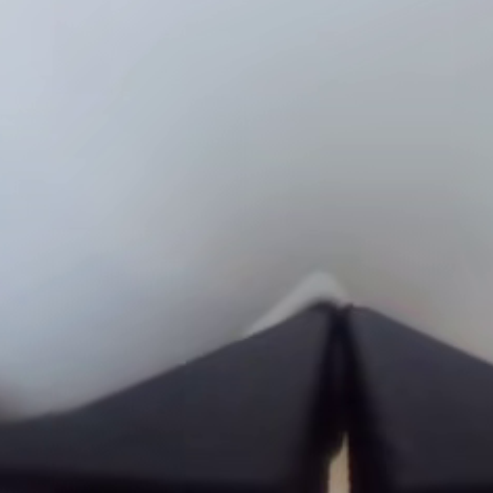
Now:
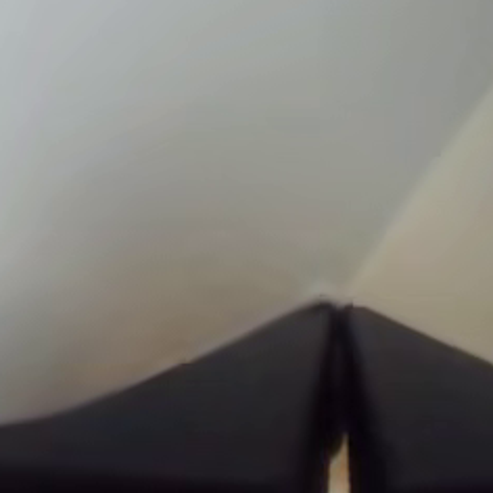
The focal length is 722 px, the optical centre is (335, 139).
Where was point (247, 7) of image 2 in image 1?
out of view
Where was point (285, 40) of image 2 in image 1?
out of view
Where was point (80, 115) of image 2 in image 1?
[477, 139]
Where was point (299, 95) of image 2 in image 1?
out of view
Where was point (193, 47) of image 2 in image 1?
out of view
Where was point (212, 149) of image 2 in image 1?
out of view
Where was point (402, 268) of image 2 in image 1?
out of view
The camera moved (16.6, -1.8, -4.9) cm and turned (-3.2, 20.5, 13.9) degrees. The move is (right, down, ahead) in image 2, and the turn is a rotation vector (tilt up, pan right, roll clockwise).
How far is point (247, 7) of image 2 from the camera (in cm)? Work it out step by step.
Same point in image 1: out of view, so can't triangulate
Depth by eye ≈ 89.4 cm
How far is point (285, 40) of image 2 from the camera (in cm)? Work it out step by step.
Same point in image 1: out of view, so can't triangulate
Depth by eye ≈ 96.2 cm
